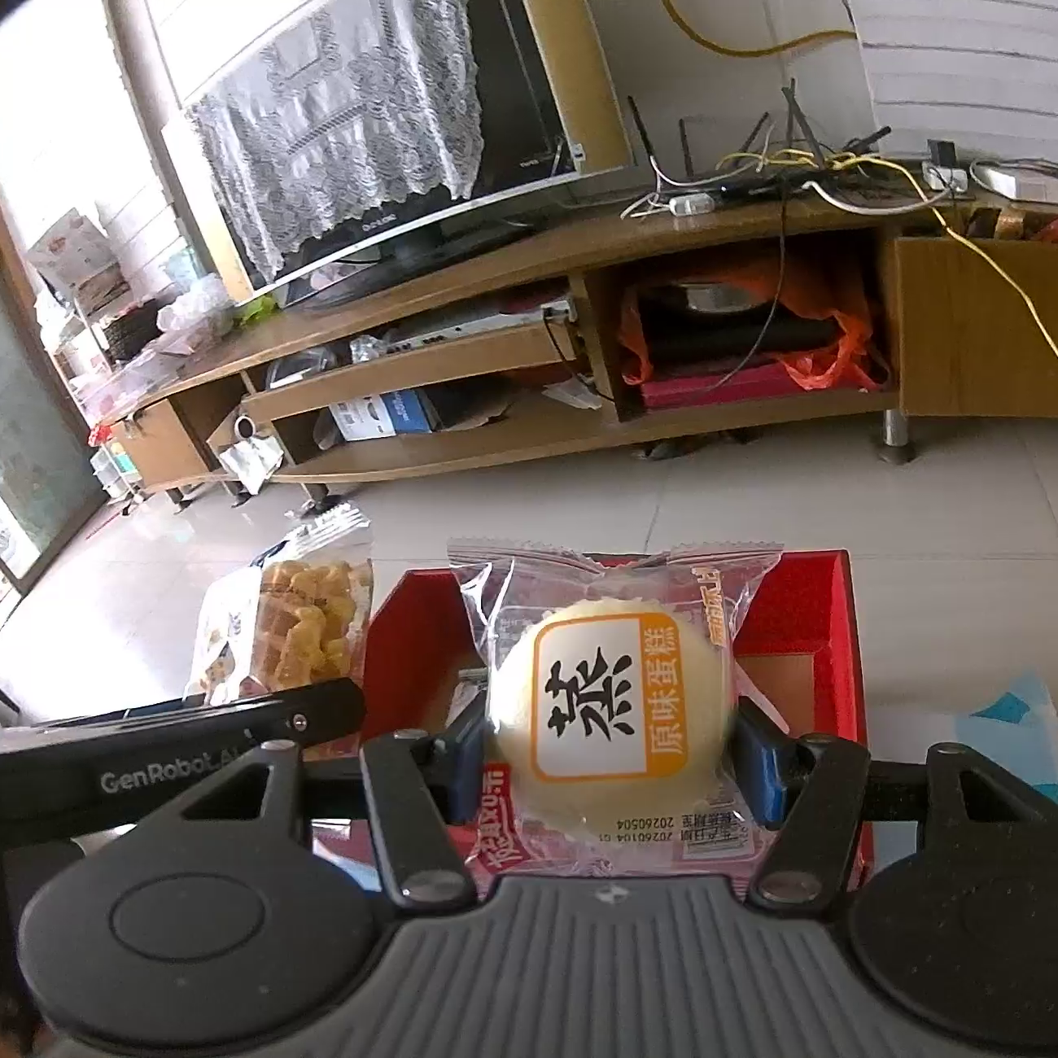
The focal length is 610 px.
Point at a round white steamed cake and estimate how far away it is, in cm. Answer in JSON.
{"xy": [580, 806], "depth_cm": 10.5}
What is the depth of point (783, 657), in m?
0.35
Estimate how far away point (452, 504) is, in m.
1.05
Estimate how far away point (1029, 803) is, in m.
0.06
